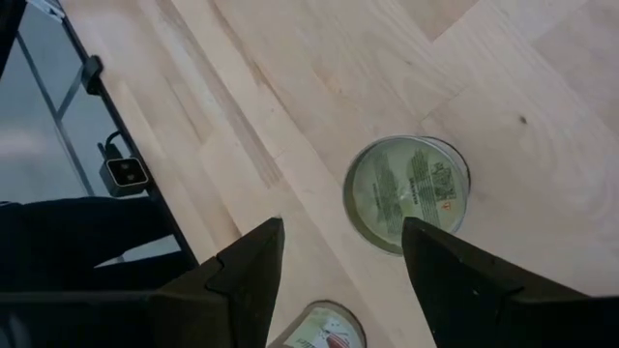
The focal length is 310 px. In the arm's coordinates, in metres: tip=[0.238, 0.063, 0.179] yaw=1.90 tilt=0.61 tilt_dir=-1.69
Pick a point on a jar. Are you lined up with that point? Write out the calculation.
Jar: at (406, 194)
Going straight down, the gripper lands at: (419, 190)
Offset right in the picture ≈ -0.009 m
Offset up in the picture ≈ -0.003 m
Picture right, in the arm's axes = (cos(yaw), sin(yaw)) = (cos(1.90), sin(1.90)) = (-0.323, 0.946)
Picture up, in the arm's axes = (-sin(yaw), cos(yaw)) = (-0.946, -0.323)
Move = offset right × picture right + offset up × picture up = -0.009 × (-0.323, 0.946) + (-0.003) × (-0.946, -0.323) = (0.006, -0.008) m
New position = tip + move = (0.238, 0.063) + (0.006, -0.008) = (0.244, 0.055) m
Distance to move = √(0.006² + (-0.008)²) = 0.010 m
Lined up (within 0.02 m)? 0.010 < 0.02, so yes
